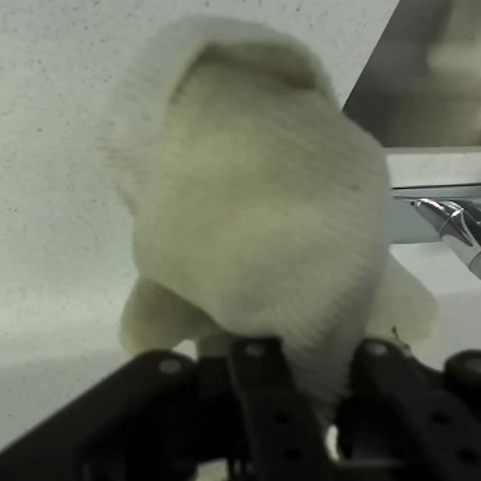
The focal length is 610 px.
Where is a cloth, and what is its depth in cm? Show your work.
Pixel: (260, 210)
Opposite edges: (134, 262), (388, 176)
Span in pixels = sqrt((388 - 134)**2 + (262 - 176)**2) = 268 px
Physical span ~ 6.4 cm
Depth = focal length * physical span / span in pixels = 610 * 6.4 / 268 = 14.6 cm
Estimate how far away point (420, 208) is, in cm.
53.5
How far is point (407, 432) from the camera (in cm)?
9.5
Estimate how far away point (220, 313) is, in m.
0.143
